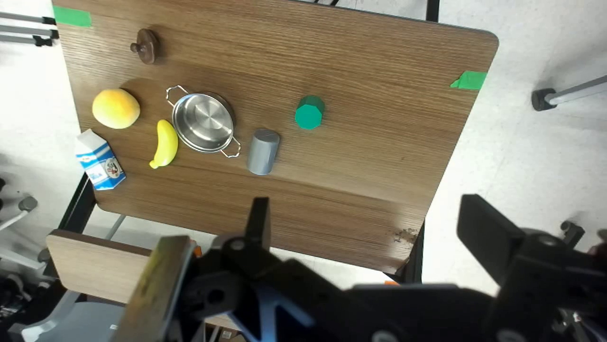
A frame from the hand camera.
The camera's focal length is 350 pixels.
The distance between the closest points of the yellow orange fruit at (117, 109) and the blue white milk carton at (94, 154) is 7 centimetres.
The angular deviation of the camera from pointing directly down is 33 degrees.
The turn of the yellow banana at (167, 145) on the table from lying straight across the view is 71 degrees.
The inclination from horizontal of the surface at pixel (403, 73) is 0 degrees.
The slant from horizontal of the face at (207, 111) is 3 degrees.
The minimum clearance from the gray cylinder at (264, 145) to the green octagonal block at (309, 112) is 5 centimetres.
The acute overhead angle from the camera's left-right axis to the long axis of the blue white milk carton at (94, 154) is 76 degrees.
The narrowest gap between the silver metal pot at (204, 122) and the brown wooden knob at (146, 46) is 4 centimetres.
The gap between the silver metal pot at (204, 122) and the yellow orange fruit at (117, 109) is 5 centimetres.
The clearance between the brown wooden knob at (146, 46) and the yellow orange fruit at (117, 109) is 7 centimetres.
